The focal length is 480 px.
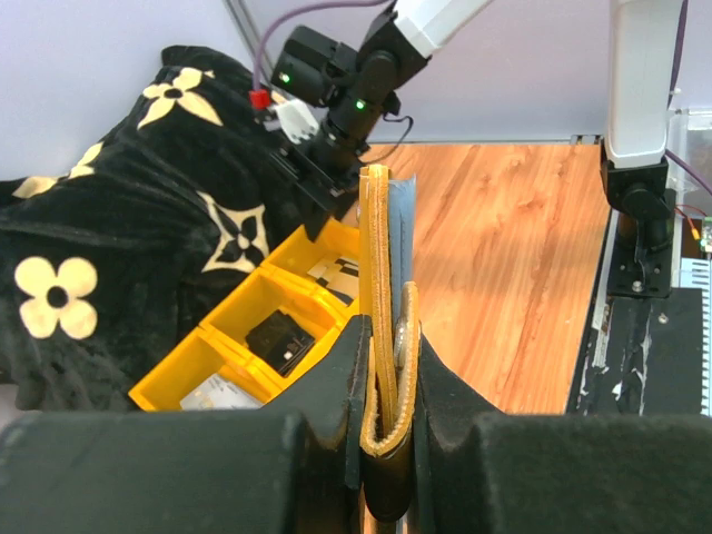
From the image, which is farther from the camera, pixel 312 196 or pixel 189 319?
pixel 189 319

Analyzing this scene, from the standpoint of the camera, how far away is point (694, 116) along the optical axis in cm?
73.4

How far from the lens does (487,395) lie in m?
0.543

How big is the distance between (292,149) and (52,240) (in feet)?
1.023

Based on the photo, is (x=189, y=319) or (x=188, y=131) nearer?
(x=189, y=319)

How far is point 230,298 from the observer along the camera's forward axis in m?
0.696

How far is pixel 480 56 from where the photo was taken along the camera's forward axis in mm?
846

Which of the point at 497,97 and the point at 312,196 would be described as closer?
the point at 312,196

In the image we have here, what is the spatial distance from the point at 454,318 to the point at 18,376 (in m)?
0.572

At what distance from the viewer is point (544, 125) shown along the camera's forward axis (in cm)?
88.8

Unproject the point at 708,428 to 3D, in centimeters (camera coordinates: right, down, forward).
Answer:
(2.6, 1.2, 3.3)

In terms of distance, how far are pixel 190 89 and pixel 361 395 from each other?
31.33 inches

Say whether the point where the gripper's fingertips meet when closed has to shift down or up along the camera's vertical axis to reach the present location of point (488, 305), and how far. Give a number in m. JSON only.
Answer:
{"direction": "down", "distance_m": 0.031}

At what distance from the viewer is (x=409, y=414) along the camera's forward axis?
8.9 cm

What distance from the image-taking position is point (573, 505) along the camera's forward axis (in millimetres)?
30

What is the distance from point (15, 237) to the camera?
0.608 m

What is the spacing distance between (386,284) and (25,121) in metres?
0.809

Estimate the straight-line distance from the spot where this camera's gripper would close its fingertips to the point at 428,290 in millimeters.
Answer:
542

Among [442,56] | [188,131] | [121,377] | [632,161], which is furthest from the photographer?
[442,56]

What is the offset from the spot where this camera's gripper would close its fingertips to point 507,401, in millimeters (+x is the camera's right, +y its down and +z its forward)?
(161, 132, 381)

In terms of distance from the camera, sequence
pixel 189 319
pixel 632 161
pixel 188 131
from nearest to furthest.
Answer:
pixel 632 161
pixel 189 319
pixel 188 131

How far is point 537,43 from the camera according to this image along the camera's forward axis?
0.784 m

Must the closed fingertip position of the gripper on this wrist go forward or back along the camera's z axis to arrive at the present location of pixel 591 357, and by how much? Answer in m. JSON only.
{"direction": "forward", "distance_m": 0.381}

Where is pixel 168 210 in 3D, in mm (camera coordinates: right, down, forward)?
(-253, -76, 674)

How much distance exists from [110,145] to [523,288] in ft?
2.065

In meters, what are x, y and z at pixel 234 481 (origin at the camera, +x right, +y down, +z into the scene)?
(-0.008, 0.015, 0.034)

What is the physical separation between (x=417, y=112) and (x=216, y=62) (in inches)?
15.75
